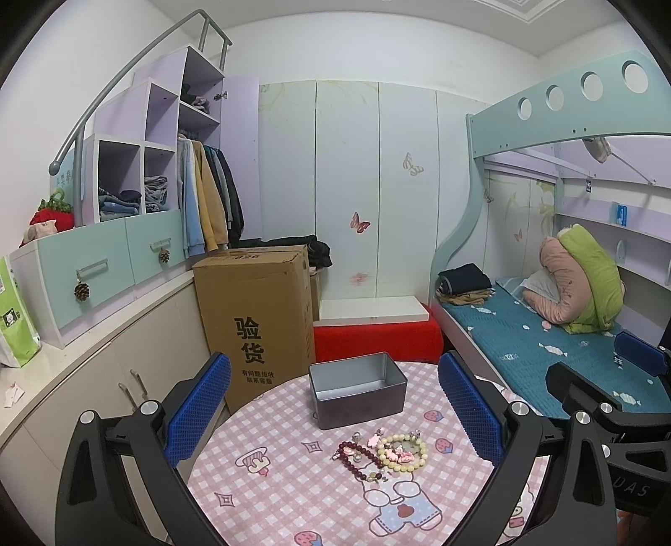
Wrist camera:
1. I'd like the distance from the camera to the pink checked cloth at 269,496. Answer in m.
It's roughly 0.240 m from the lens.
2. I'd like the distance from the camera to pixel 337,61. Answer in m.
It's roughly 1.284 m from the lens.
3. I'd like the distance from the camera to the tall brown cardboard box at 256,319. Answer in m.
It's roughly 1.004 m from the lens.
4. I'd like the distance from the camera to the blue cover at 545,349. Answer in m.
It's roughly 0.913 m from the lens.
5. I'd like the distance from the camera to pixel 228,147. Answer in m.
It's roughly 1.368 m from the lens.
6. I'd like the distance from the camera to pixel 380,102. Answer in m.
It's roughly 1.380 m from the lens.
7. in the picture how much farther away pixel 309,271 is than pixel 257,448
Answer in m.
My estimate is 1.077 m.
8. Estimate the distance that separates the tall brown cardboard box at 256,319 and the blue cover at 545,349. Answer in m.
It's about 1.341 m.
